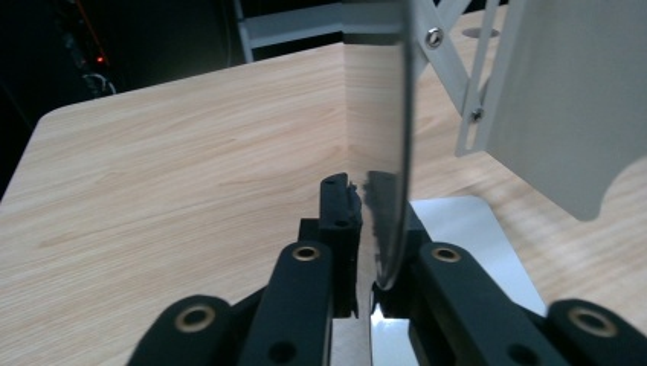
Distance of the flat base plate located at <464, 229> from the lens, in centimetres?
Roughly 19.6 centimetres.
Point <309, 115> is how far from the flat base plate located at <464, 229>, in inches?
About 7.0 inches apart.
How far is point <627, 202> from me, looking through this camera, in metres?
Point <627, 202> sits about 0.202 metres away.
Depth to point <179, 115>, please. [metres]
Maybe 0.334 metres.
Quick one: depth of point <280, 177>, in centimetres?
24.6 centimetres.
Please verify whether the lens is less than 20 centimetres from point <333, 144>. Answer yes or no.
no
